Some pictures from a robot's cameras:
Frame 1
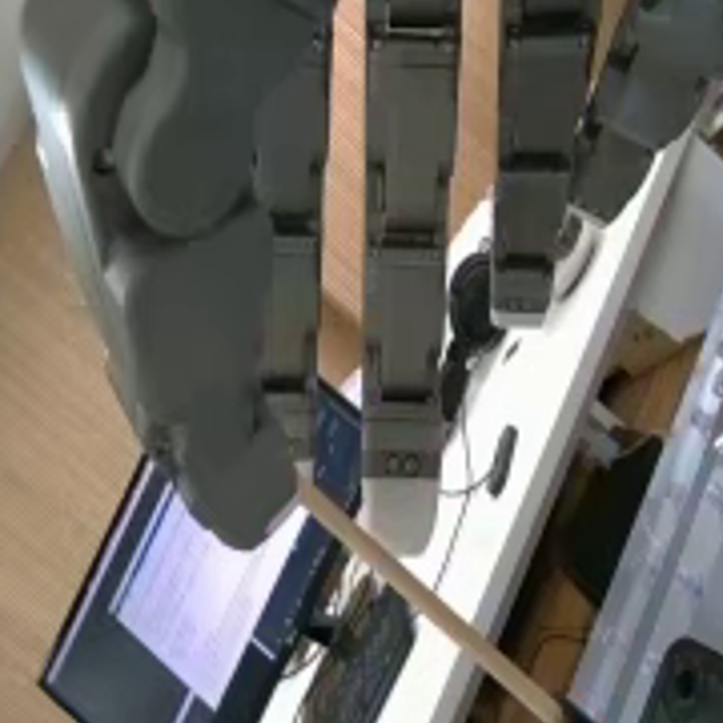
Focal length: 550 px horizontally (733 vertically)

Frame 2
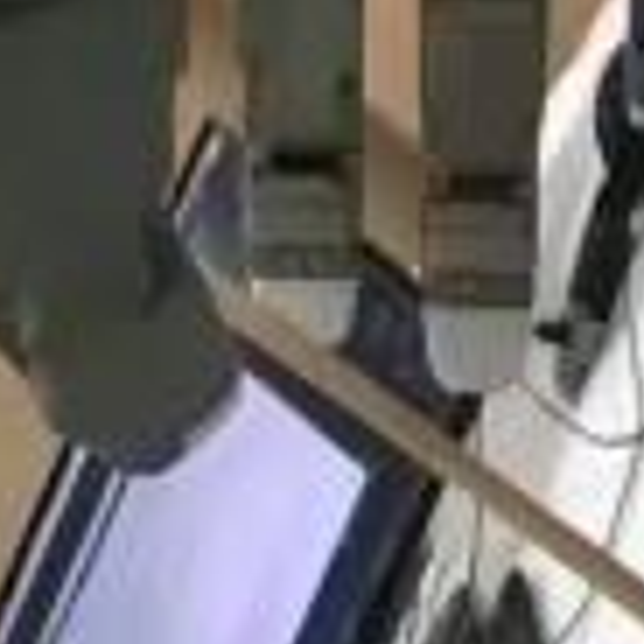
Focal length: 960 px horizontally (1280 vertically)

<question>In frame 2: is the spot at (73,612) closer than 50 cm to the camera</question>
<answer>no</answer>
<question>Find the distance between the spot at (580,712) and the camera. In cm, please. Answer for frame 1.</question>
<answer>~13.7 cm</answer>
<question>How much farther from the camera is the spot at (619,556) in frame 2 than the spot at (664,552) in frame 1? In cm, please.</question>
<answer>40.2 cm</answer>
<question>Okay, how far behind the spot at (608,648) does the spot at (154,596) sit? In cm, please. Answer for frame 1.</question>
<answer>~64.9 cm</answer>
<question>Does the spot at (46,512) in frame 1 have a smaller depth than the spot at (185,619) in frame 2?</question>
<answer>no</answer>
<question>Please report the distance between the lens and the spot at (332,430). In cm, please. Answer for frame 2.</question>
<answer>~88.0 cm</answer>
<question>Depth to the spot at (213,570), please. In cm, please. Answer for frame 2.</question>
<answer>~90.3 cm</answer>
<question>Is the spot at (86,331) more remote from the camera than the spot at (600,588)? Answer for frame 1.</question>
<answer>yes</answer>
